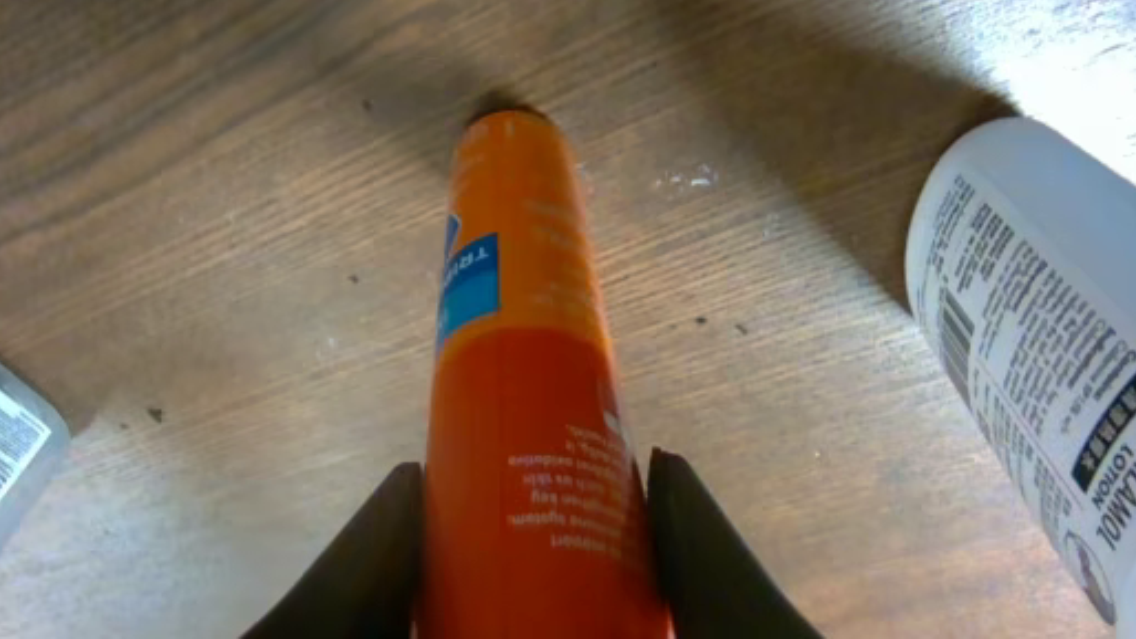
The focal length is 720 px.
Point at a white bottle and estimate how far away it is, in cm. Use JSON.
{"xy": [1061, 273], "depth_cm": 11.8}
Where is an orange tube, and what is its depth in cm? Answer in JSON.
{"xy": [538, 553], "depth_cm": 7.3}
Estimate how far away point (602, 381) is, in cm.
9.8
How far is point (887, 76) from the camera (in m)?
0.150
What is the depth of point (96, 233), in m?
0.187
